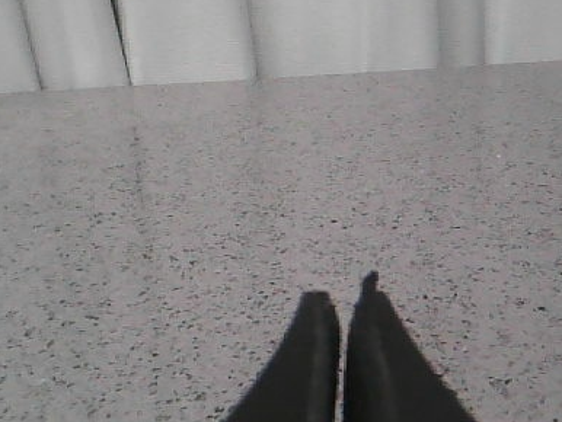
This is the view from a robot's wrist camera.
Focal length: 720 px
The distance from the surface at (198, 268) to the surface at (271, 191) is 8.2 centimetres.
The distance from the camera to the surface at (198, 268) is 33.2 centimetres.
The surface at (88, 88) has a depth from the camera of 61.1 centimetres.
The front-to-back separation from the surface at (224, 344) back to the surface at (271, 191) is 11.8 centimetres.
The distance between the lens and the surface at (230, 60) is 59.8 centimetres.
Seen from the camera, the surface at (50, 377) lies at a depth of 27.3 centimetres.
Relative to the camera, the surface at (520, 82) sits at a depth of 54.1 centimetres.
